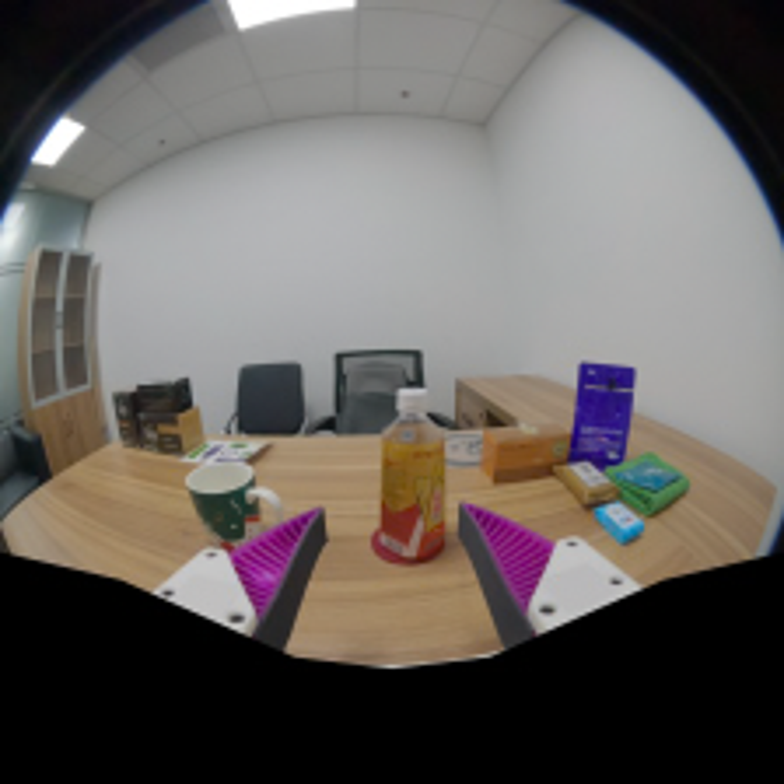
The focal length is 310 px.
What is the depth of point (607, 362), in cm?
98.7
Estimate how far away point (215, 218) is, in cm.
146.4
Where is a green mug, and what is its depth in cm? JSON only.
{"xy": [225, 495], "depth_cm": 27.0}
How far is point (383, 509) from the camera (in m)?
0.301
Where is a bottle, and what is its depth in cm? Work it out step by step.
Pixel: (411, 446)
Endpoints: (383, 476), (442, 476)
Apparent size = 442 - 383 = 59 px
Actual size ≈ 5.7 cm
Depth = focal length · actual size / apparent size = 310 · 5.7 / 59 = 29.9 cm
